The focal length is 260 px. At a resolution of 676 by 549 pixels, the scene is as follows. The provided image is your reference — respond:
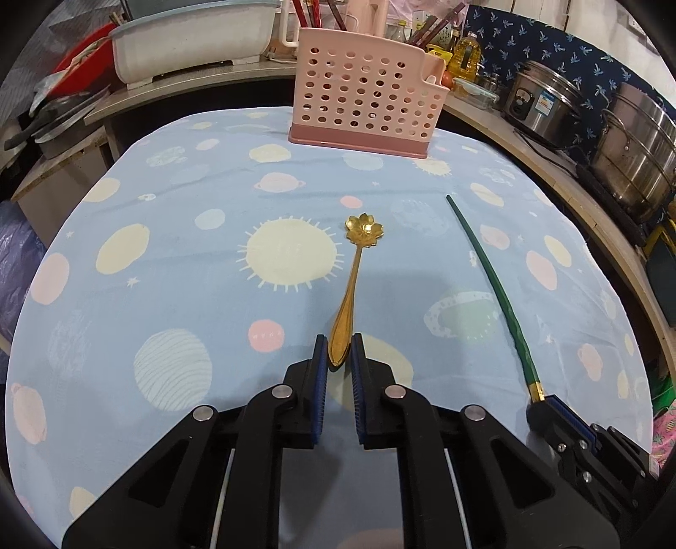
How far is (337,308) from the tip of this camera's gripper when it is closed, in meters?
0.02

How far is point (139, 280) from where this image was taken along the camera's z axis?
0.14 metres

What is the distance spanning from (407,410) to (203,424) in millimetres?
61

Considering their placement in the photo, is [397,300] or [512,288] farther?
[512,288]

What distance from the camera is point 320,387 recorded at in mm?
85

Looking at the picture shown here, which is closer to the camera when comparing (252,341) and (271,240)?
(252,341)

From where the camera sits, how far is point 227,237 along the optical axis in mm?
169

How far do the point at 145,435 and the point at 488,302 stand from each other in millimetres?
230

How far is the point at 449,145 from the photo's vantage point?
37.3 cm

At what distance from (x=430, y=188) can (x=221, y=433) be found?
27.3cm

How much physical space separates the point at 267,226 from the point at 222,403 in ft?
0.40

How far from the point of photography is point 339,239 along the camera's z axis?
0.18 metres

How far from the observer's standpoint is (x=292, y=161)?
0.810ft

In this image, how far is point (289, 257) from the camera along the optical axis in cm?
16.6

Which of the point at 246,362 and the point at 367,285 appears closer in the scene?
the point at 246,362

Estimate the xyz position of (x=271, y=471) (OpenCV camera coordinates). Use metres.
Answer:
(-0.016, 0.046, 0.046)

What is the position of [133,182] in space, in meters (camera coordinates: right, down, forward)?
(-0.218, -0.097, 0.199)

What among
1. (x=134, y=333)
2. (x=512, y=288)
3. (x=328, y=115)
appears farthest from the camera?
(x=328, y=115)

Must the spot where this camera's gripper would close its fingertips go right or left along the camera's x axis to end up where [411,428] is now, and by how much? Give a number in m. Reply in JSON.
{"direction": "right", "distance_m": 0.021}

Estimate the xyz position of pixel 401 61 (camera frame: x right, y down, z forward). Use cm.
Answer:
(6.8, -22.9, 20.5)

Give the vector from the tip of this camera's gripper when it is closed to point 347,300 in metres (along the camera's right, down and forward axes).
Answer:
(0.005, -0.020, 0.020)

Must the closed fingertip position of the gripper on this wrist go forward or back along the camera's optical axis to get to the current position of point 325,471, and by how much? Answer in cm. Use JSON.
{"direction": "back", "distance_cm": 3.8}

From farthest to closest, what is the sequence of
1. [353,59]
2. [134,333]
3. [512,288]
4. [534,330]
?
[353,59], [512,288], [534,330], [134,333]

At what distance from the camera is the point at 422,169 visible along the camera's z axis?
0.922ft

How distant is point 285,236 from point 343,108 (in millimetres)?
182

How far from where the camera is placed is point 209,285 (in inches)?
5.67

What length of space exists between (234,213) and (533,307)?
25.5 cm
